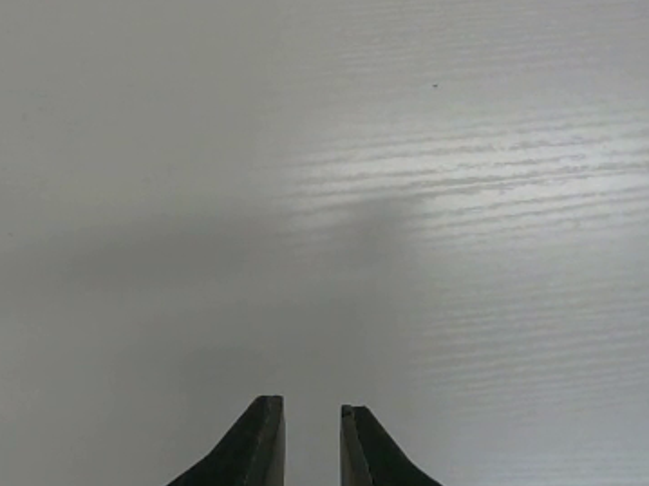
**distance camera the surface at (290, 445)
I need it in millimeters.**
Looks like 287 mm.

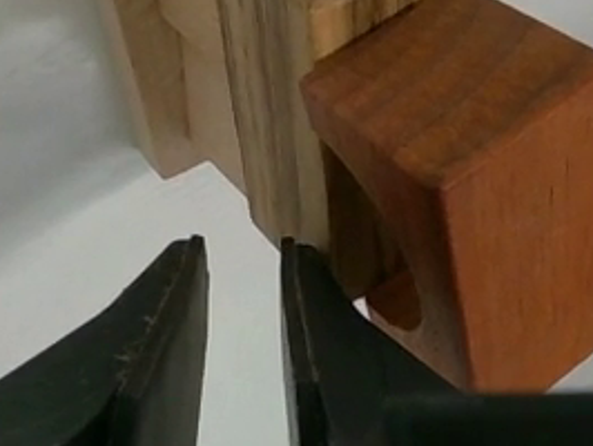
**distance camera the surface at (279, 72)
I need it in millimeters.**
Looks like 129 mm.

